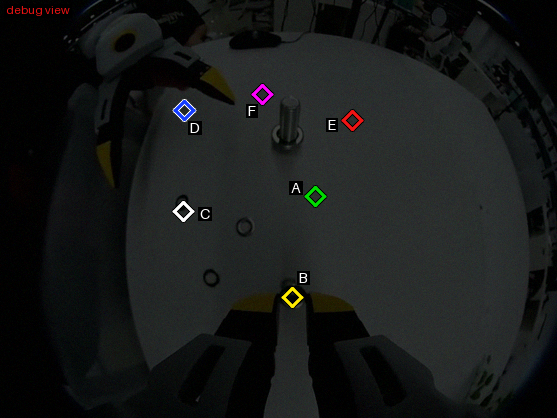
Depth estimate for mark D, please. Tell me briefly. The estimated depth of mark D from the camera is 22.1cm.
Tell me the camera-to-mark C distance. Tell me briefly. The estimated depth of mark C from the camera is 18.5cm.
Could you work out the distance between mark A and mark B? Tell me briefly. Measured point to point, mark A and mark B are 10.7cm apart.
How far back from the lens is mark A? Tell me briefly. Relative to the camera, mark A sits at a depth of 19.2cm.
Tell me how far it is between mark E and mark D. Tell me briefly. Going straight from mark E to mark D covers 24.9cm.
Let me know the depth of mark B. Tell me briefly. From where the picture was taken, mark B is about 12.4cm away.
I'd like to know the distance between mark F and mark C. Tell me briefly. distance from mark F to mark C is roughly 19.3cm
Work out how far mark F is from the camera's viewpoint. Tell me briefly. Mark F has a depth from the camera of 22.7cm.
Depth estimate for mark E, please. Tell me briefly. Mark E appears at a camera distance of 21.9cm.
